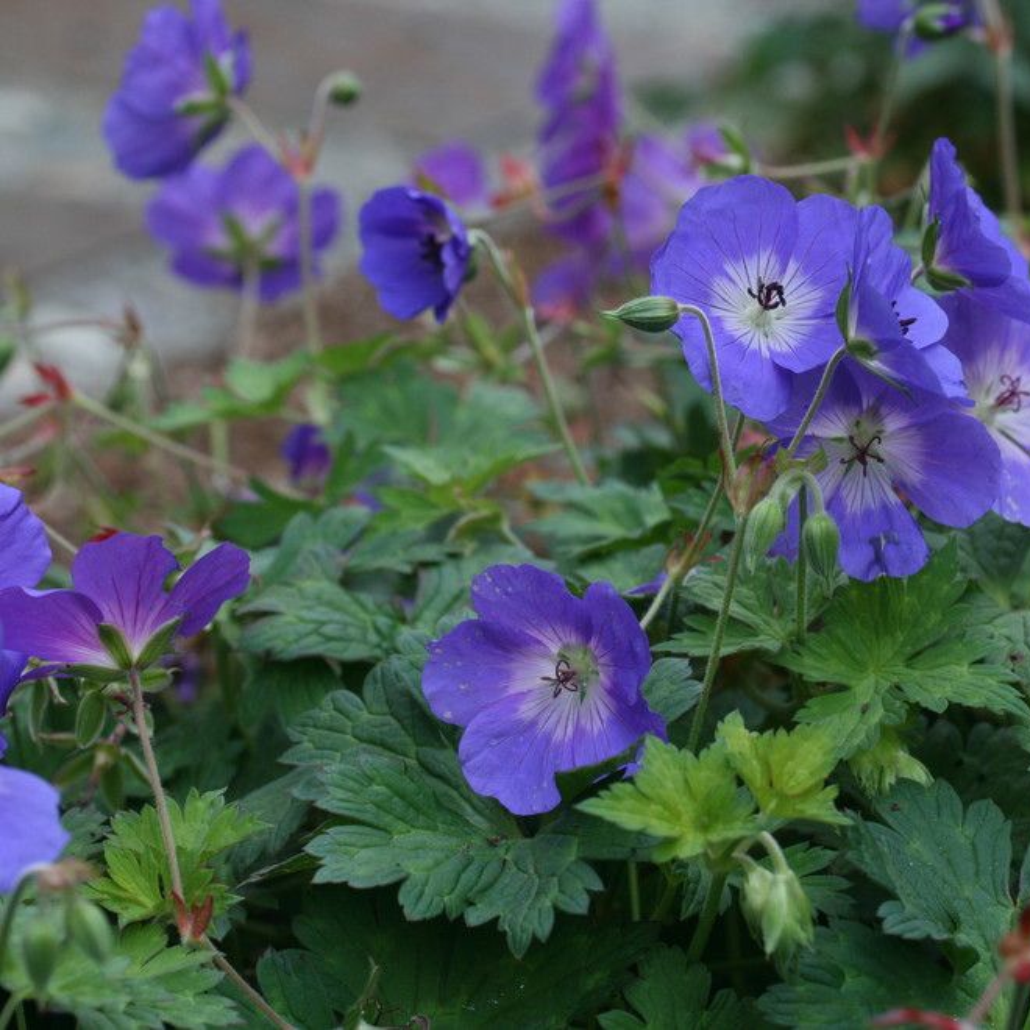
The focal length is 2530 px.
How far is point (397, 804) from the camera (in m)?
0.525
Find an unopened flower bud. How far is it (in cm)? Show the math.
Position in the image: (777, 907)
Edges: (752, 862), (798, 946)
Apparent span = √((798 - 752)² + (946 - 862)²) = 96 px
Physical span ≈ 1.8 cm
Distance = focal length × physical span / apparent span = 2530 × 1.8 / 96 = 47.4 cm
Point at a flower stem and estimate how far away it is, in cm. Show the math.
Position in the image: (718, 635)
Edges: (693, 748), (743, 517)
Apparent span = √((743 - 693)² + (748 - 517)²) = 236 px
Physical span ≈ 4.8 cm
Distance = focal length × physical span / apparent span = 2530 × 4.8 / 236 = 51.5 cm
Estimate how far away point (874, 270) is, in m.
0.507
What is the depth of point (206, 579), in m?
0.528
